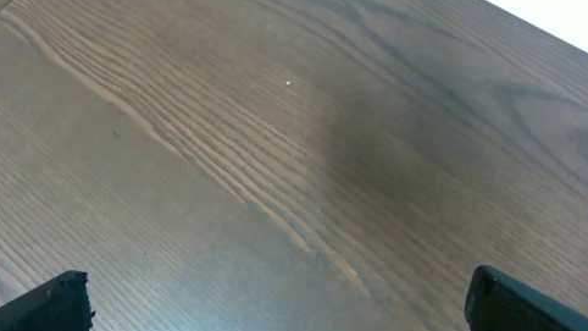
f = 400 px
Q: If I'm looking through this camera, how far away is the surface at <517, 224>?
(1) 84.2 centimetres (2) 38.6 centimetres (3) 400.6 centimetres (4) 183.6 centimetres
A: (2)
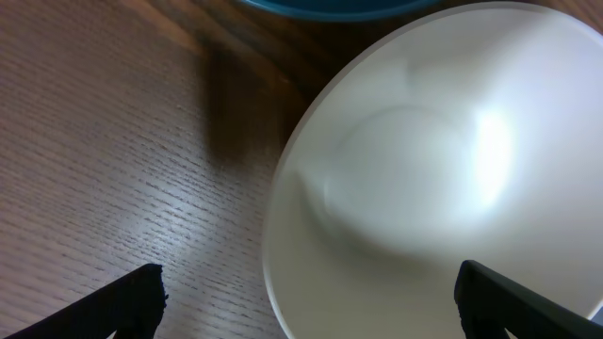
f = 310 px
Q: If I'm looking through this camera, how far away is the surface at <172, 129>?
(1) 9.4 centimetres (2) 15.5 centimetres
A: (2)
